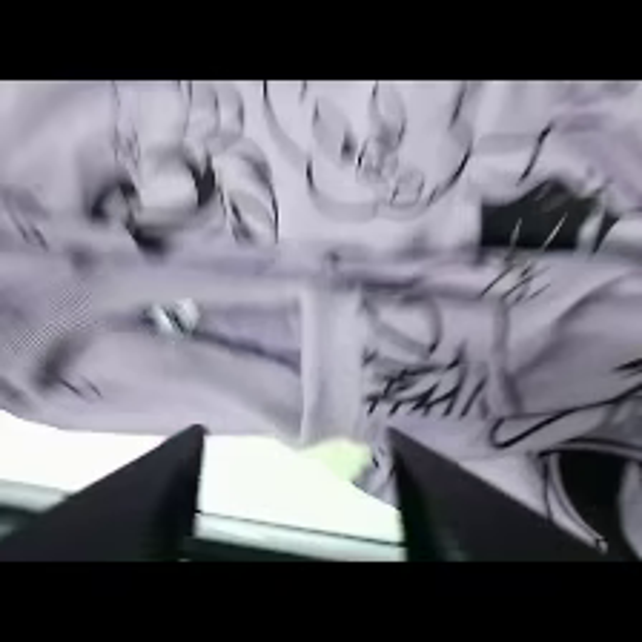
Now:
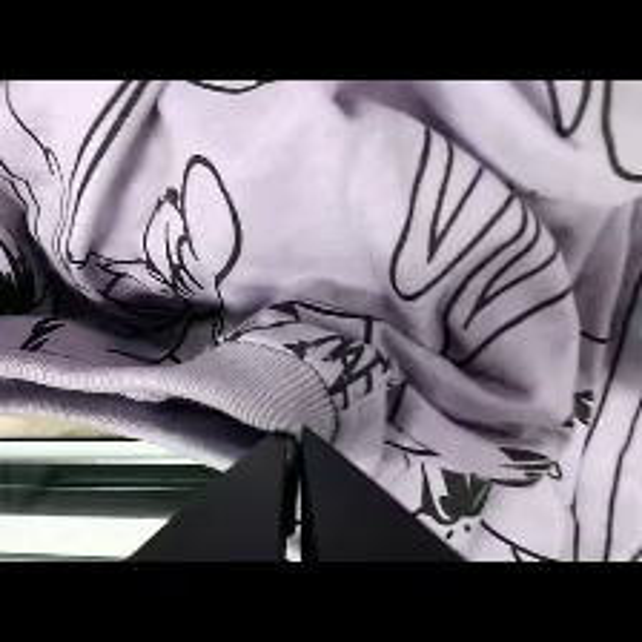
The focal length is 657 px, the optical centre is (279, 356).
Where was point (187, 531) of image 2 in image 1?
on the gripper
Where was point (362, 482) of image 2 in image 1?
on the gripper
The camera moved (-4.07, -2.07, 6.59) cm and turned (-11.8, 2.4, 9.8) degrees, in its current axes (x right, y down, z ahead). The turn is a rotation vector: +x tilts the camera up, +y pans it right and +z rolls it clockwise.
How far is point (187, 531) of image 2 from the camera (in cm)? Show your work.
Same point in image 1: it moves with the camera, so can't triangulate
Depth by eye ≈ 13.0 cm
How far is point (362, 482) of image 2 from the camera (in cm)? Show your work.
Same point in image 1: it moves with the camera, so can't triangulate
Depth by eye ≈ 15.7 cm
